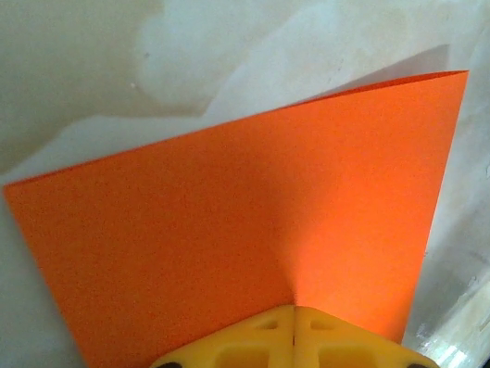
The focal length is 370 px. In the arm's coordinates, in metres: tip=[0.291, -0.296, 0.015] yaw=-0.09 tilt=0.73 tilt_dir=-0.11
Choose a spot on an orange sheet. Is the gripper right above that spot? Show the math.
Orange sheet: pixel (163, 242)
Where the gripper would land: (290, 322)
Error right in the picture ≈ -0.029 m
Error up in the picture ≈ 0.039 m
Picture right, in the arm's axes = (cos(yaw), sin(yaw)) = (cos(-0.09), sin(-0.09)) = (0.996, -0.090)
Picture up, in the arm's axes = (-sin(yaw), cos(yaw)) = (0.090, 0.996)
Move = error right × picture right + error up × picture up = -0.029 × (0.996, -0.090) + 0.039 × (0.090, 0.996) = (-0.025, 0.041) m
New position = tip + move = (0.291, -0.296) + (-0.025, 0.041) = (0.266, -0.255) m
Distance to move = √((-0.025)² + 0.041²) = 0.048 m
Lined up (within 0.02 m)? 0.048 ≥ 0.02, so no
